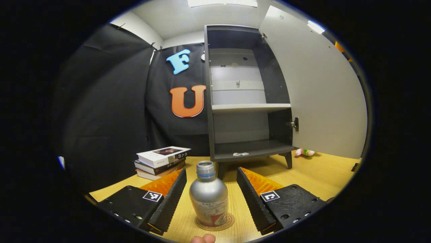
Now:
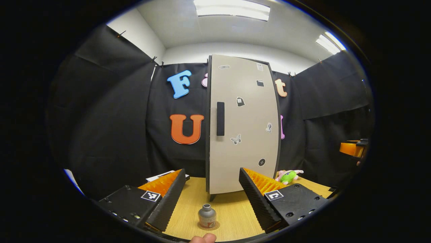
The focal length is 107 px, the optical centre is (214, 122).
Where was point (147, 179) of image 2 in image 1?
[141, 155]
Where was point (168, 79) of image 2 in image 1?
[167, 59]
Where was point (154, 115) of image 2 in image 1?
[154, 91]
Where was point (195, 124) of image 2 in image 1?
[197, 94]
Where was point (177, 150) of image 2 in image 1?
[178, 125]
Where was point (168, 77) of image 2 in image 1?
[167, 57]
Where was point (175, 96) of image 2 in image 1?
[175, 72]
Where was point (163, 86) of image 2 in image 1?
[163, 66]
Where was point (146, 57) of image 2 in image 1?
[145, 43]
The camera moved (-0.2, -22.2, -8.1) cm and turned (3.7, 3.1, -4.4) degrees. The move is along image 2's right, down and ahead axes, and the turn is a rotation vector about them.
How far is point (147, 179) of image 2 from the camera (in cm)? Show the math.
Match in image 1: (141, 155)
Lens distortion: too large to triangulate
Estimated depth ≈ 47.6 cm
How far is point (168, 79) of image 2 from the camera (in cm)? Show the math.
Match in image 1: (167, 59)
Lens distortion: too large to triangulate
Estimated depth ≈ 95.3 cm
